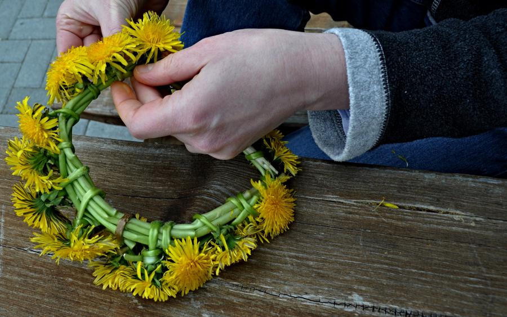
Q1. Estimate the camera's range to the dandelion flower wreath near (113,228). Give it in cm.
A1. About 40.7 cm from the camera.

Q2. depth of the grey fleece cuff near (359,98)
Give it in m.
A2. About 0.400 m from the camera.

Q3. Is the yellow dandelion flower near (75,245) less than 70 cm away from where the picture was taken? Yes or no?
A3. Yes

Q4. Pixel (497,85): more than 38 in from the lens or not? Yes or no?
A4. No

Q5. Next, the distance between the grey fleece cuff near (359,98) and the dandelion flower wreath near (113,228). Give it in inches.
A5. Straight line: 7.7 in.

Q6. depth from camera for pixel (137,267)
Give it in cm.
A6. Somewhere near 40.2 cm.

